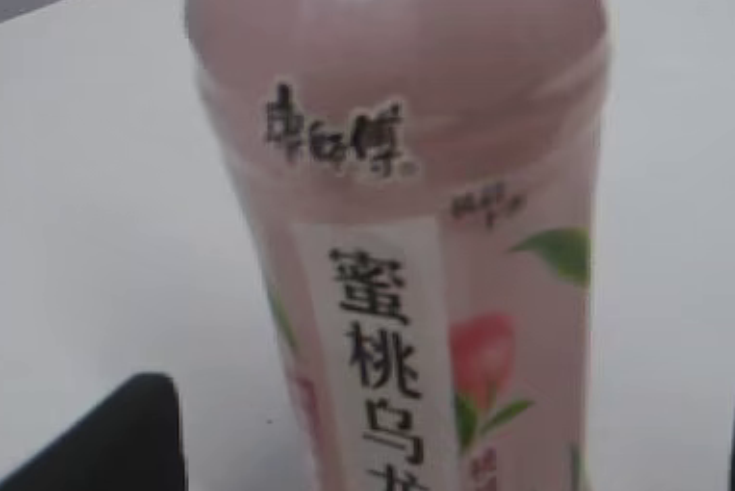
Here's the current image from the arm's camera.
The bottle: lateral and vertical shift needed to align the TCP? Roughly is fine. 6 mm left; 31 mm up.
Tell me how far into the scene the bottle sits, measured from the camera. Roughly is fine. 119 mm.
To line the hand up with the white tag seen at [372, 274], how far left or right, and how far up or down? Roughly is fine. 12 mm left; 14 mm up.
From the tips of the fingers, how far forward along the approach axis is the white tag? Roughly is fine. 17 mm.
